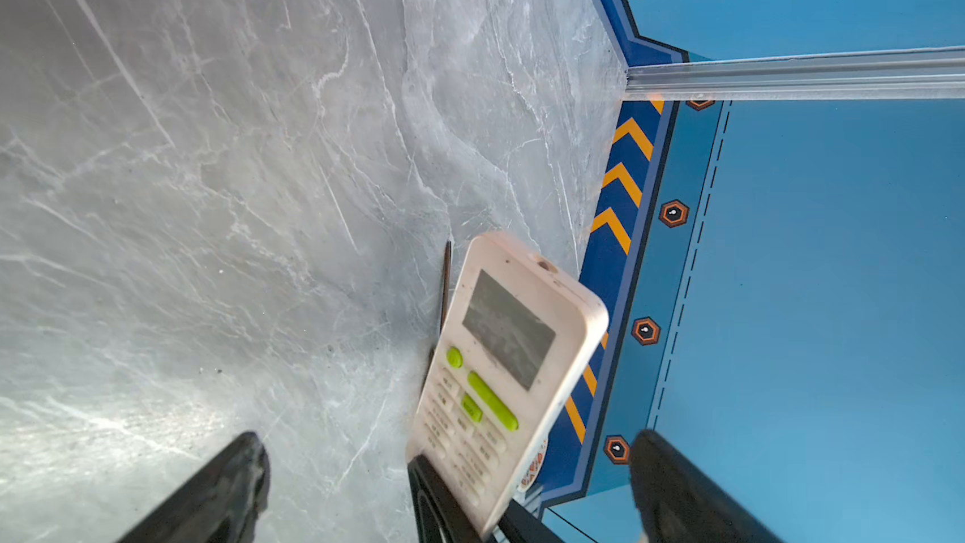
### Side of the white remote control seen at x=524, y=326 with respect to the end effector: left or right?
right

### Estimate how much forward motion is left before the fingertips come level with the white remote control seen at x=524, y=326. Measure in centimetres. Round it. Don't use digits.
four centimetres

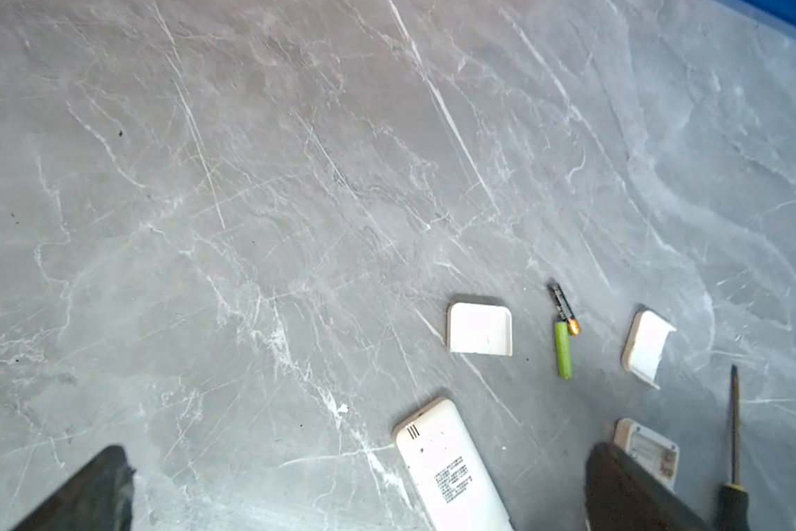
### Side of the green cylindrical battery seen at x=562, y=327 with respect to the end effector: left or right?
right

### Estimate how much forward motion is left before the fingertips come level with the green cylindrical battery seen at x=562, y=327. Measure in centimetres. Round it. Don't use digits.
twenty-five centimetres

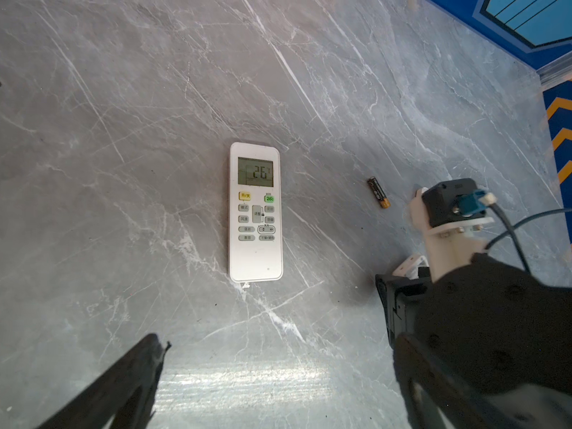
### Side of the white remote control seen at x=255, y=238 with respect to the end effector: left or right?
left

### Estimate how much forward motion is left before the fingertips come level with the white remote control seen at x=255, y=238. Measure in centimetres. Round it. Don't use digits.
fourteen centimetres

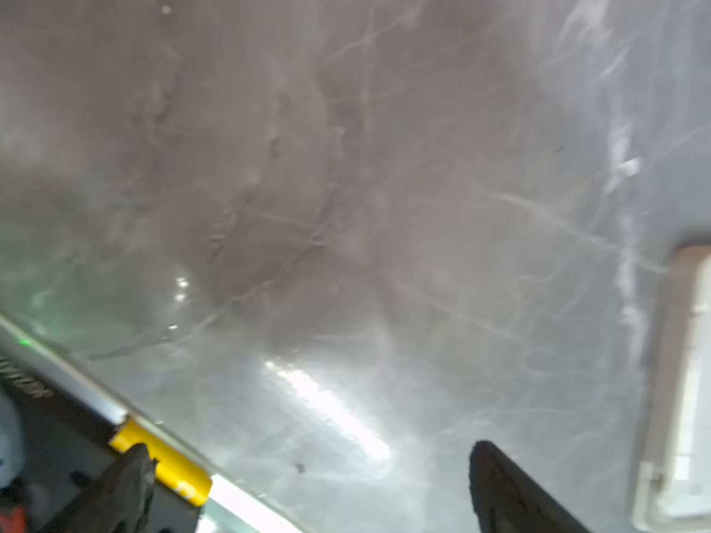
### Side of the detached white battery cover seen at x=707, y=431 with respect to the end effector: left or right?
right

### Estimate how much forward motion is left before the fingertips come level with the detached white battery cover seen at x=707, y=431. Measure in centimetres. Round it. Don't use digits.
four centimetres

